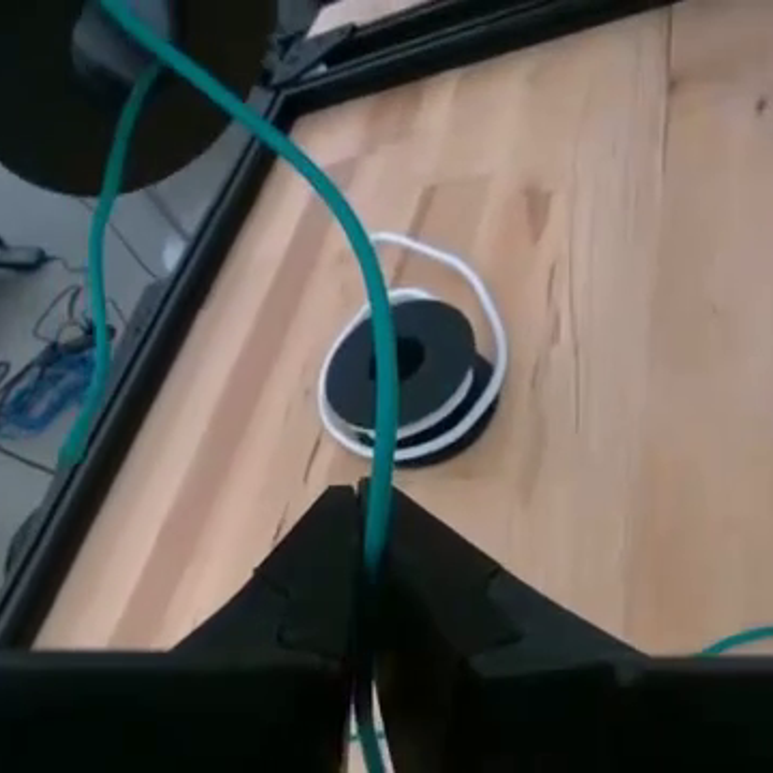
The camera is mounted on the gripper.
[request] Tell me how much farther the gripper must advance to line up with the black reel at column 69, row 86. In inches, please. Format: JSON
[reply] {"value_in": 1.7}
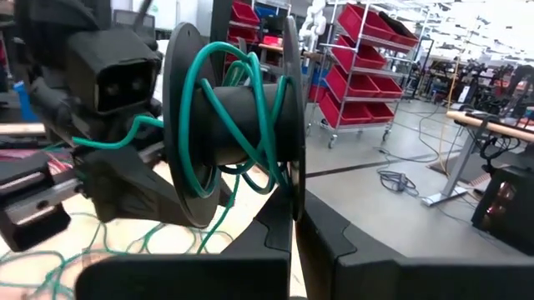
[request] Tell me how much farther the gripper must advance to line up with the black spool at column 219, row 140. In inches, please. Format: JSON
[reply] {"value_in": 0.3}
